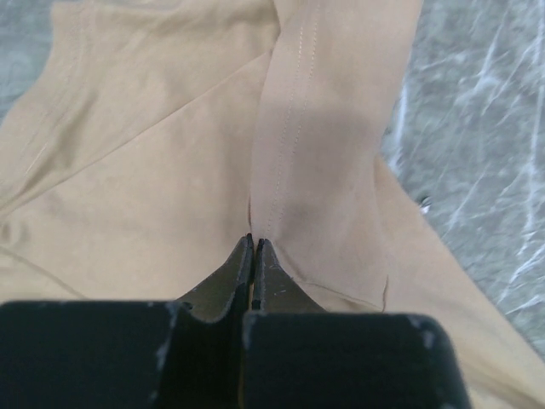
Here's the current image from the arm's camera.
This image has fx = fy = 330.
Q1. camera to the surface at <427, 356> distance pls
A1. It's 31 millimeters away.

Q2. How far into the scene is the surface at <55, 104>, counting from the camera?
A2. It's 189 millimeters away.

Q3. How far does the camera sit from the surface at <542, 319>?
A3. The depth is 279 millimeters.

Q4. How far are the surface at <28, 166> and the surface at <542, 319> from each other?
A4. Approximately 400 millimeters.

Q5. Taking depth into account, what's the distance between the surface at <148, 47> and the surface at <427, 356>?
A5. I get 211 millimeters.

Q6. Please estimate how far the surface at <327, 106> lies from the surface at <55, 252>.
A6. Roughly 191 millimeters.

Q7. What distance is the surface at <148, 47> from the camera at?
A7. Roughly 192 millimeters.

